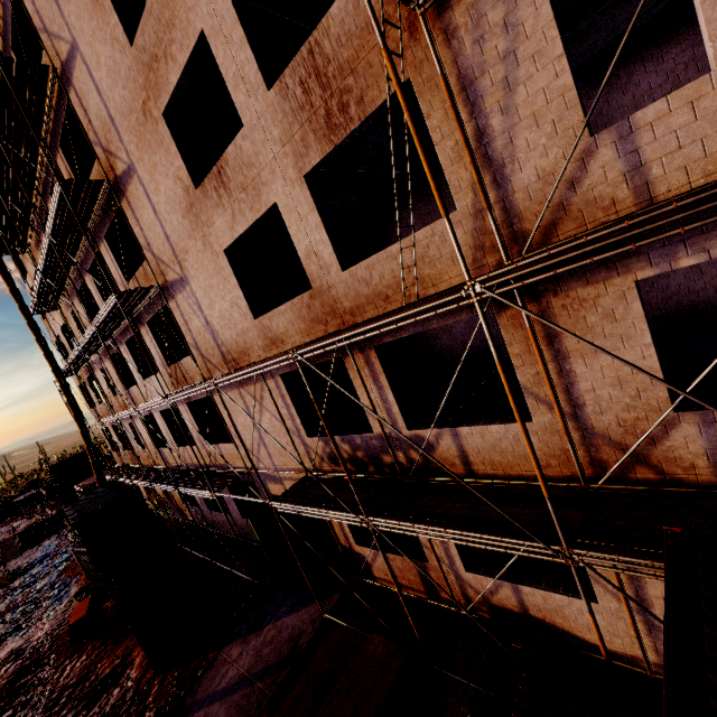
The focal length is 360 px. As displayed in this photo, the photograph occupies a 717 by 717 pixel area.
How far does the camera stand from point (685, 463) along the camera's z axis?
5.32 metres

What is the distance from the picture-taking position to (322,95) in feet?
22.4

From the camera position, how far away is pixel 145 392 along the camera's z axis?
774 inches

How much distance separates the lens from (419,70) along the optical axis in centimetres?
563

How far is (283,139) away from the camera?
7.73 meters

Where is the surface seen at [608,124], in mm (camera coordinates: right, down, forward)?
(7257, -6770, 10391)

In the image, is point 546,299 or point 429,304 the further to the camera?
point 546,299

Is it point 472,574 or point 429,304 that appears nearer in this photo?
point 429,304

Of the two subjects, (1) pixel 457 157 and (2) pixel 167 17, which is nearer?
(1) pixel 457 157

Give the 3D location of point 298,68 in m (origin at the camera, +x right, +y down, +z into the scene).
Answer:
(-1.16, -5.59, 6.92)

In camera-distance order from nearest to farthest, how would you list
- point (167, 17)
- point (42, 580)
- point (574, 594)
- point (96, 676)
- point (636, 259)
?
point (636, 259) < point (574, 594) < point (167, 17) < point (96, 676) < point (42, 580)

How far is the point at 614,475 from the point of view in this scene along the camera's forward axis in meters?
6.00

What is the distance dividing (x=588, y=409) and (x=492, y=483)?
266 cm

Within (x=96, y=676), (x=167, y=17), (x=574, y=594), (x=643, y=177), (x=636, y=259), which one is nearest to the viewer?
(x=643, y=177)

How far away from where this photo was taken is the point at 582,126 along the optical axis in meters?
4.69

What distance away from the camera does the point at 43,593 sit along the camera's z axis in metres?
22.5

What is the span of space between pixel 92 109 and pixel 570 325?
16.2m

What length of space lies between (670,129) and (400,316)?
12.6 ft

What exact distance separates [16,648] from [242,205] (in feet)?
75.8

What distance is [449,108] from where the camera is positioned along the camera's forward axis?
219 inches

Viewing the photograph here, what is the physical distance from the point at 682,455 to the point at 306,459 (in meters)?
9.43

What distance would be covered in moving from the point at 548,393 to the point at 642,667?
586 cm

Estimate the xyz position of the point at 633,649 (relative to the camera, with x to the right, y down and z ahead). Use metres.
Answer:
(5.32, 5.62, 6.93)
